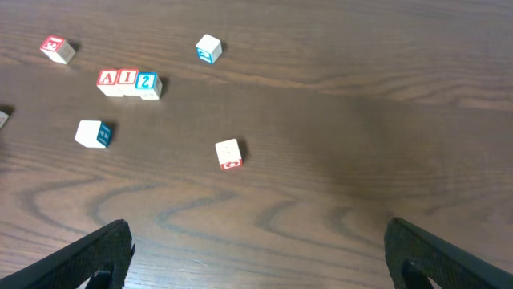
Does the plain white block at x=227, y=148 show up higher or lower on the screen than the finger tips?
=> higher
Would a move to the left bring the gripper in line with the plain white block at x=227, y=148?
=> yep
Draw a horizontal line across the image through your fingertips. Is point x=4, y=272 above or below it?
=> below
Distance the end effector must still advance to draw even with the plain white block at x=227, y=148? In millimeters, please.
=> 250 millimeters
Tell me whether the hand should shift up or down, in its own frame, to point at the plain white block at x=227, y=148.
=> down
